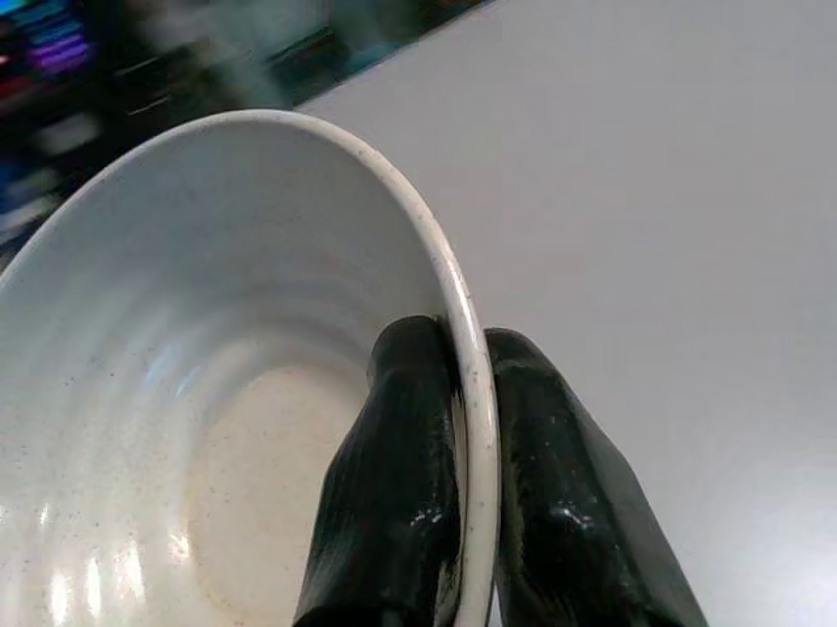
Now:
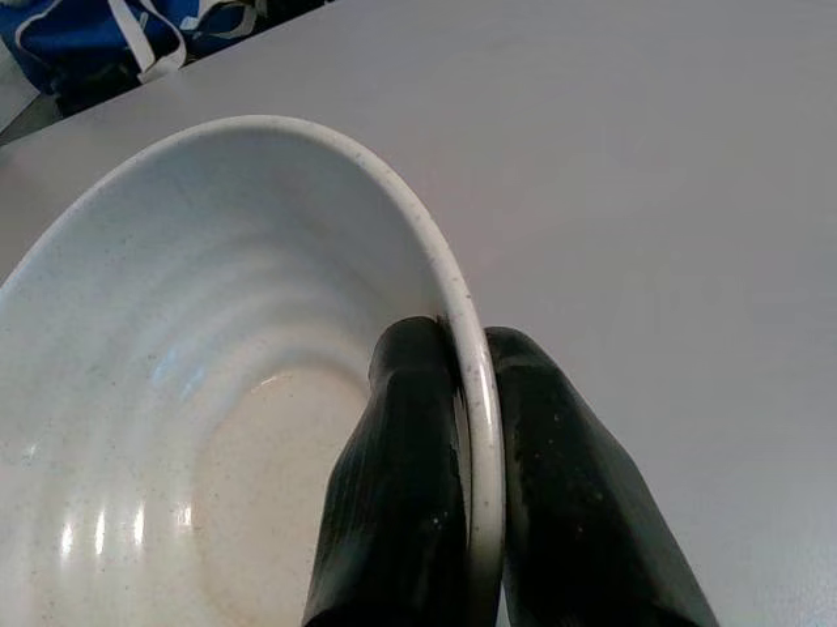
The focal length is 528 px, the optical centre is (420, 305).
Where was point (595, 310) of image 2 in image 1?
hidden
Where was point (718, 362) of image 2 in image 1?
hidden
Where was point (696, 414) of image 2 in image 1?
hidden
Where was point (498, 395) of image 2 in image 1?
on the gripper
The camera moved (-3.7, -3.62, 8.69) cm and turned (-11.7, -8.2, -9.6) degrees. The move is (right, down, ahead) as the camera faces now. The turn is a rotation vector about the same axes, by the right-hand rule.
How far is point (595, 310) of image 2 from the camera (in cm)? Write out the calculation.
Match in image 1: hidden, so can't triangulate
Depth by eye: about 17.8 cm
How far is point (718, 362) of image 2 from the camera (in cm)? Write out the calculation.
Match in image 1: hidden, so can't triangulate
Depth by eye: about 15.3 cm
